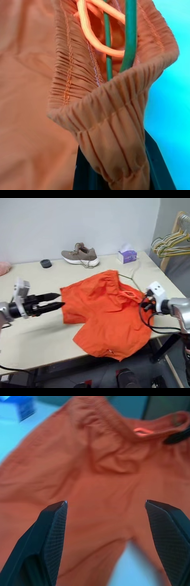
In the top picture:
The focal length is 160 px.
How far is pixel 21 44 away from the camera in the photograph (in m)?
0.225

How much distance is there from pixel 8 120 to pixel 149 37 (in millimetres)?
168

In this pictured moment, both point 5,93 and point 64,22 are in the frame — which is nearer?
point 64,22

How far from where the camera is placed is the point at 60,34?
9.4 cm

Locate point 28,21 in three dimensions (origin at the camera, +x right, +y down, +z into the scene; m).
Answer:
(-0.102, -0.113, 0.238)

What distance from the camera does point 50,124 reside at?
6.53 inches

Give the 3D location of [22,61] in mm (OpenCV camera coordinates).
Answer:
(-100, -46, 213)

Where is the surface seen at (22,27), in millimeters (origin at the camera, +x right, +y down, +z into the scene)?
(-110, -102, 235)

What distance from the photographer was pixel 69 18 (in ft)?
0.348

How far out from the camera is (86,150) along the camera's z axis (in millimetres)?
57

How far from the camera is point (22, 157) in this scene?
5.78 inches

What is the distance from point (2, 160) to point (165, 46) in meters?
0.166

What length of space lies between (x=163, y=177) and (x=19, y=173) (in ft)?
0.437

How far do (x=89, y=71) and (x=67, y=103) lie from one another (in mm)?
28

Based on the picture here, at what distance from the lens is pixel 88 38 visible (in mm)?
104

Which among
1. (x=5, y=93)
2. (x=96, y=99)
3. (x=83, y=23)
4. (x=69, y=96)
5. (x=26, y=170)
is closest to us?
(x=96, y=99)

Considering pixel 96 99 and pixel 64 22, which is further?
pixel 64 22

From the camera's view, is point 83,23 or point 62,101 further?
point 83,23

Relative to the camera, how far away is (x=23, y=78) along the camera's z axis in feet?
0.664

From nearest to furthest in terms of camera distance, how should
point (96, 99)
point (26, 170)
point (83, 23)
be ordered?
point (96, 99) < point (83, 23) < point (26, 170)

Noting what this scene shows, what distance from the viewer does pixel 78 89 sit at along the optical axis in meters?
0.081

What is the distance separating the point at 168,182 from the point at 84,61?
0.241ft
